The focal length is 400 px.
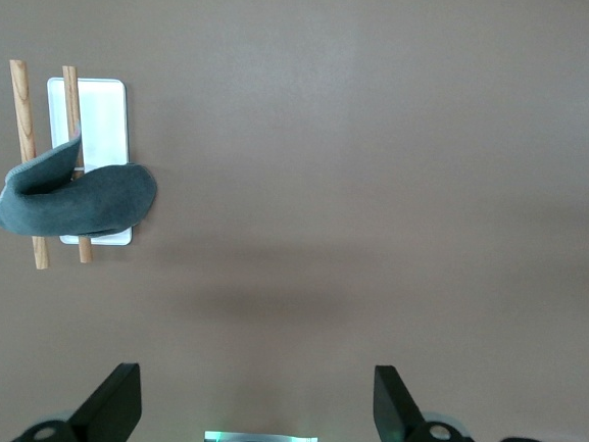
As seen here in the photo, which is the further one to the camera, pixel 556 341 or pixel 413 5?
pixel 556 341

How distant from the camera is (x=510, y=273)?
24.85 inches

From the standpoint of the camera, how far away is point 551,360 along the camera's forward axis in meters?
0.66

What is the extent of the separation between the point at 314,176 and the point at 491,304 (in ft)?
1.16

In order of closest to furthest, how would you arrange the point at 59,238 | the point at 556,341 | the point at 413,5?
the point at 413,5
the point at 59,238
the point at 556,341

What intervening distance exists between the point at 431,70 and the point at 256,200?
313 millimetres

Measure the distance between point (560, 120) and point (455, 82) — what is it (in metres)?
0.17

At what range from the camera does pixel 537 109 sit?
0.58 metres

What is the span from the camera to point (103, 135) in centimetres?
56.1

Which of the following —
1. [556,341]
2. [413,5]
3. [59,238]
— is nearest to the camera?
[413,5]

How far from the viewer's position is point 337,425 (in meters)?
0.67

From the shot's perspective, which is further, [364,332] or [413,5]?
[364,332]

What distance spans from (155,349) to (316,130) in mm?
430

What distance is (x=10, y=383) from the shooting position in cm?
63.2

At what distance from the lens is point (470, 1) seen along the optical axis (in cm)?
55.2

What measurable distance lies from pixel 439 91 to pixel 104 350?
653 mm

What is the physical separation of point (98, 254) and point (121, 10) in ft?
1.16

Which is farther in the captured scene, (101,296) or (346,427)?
(346,427)

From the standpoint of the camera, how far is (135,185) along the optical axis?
0.53 meters

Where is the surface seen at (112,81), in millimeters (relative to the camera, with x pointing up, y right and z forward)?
(196, -255, 546)

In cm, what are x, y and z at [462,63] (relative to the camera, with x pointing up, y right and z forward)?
(22.4, 24.0, 56.7)

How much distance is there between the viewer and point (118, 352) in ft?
2.06

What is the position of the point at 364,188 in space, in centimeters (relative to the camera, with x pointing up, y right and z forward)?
(4.9, 10.5, 59.5)
